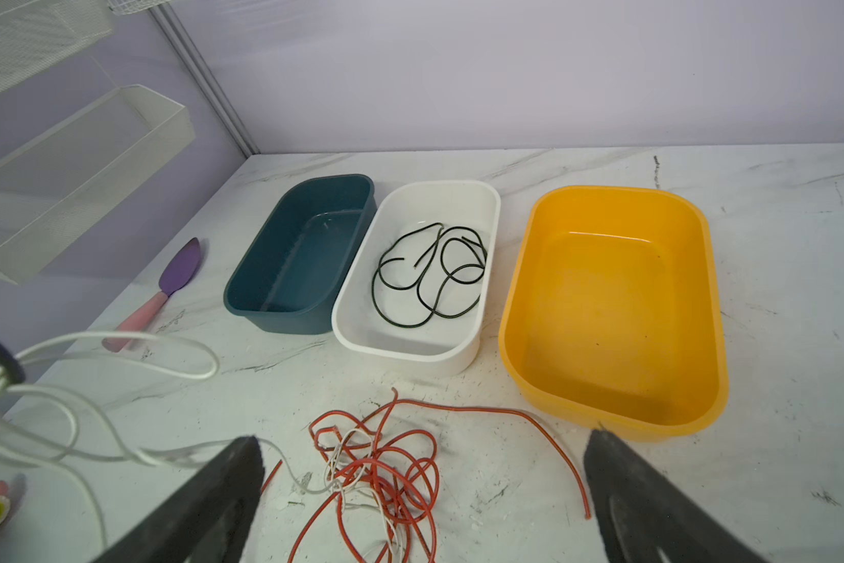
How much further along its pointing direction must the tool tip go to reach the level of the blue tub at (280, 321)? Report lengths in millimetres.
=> 262
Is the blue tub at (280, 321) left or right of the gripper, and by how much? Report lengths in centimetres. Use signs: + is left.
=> 15.7
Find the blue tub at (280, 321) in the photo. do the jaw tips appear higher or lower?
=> lower
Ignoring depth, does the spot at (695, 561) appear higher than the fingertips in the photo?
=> no
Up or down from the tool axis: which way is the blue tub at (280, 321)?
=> down
